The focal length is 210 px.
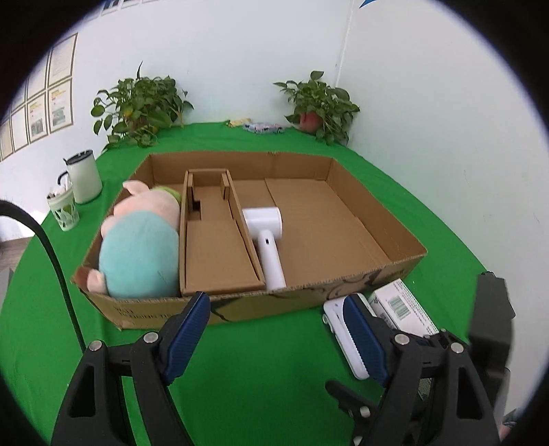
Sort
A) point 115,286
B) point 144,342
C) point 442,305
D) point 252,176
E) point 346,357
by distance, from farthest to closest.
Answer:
point 252,176 > point 442,305 > point 346,357 > point 115,286 > point 144,342

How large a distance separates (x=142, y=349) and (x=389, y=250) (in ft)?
1.29

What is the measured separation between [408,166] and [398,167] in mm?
56

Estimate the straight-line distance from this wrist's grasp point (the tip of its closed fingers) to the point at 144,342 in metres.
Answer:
0.08

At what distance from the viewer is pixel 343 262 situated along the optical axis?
33.0cm

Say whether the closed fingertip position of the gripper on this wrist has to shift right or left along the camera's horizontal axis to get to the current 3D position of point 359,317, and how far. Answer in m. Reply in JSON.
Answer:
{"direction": "right", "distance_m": 0.039}

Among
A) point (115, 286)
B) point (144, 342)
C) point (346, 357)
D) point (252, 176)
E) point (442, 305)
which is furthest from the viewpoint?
point (252, 176)

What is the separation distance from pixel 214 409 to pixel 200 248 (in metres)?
0.18

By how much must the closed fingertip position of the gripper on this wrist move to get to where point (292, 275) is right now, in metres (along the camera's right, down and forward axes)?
(0.024, 0.019, 0.163)

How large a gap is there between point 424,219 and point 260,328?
62.0cm

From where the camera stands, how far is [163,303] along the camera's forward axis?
0.517 feet

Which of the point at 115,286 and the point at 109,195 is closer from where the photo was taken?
the point at 115,286

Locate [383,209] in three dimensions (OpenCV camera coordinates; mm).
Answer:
(205, -54, 362)

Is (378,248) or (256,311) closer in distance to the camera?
(256,311)

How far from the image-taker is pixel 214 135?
83.4 centimetres

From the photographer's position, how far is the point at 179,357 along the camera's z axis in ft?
0.23

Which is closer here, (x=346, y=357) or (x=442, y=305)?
(x=346, y=357)

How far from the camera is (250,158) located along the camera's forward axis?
0.46 metres

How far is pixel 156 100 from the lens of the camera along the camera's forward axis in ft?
2.27

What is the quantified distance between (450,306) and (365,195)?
0.973 feet

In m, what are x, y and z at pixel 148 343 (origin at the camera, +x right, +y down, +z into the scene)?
(-0.050, 0.042, 0.064)

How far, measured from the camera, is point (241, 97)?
3.287 ft

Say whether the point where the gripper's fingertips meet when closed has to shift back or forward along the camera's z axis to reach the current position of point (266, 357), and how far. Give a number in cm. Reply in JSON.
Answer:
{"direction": "forward", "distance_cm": 7.2}

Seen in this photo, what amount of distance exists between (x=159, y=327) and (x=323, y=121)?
1.13 metres

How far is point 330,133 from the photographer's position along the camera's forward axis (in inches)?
38.38

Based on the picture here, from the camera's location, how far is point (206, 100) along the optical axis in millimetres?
949

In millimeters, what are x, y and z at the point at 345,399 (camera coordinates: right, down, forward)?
(55, 127, 122)
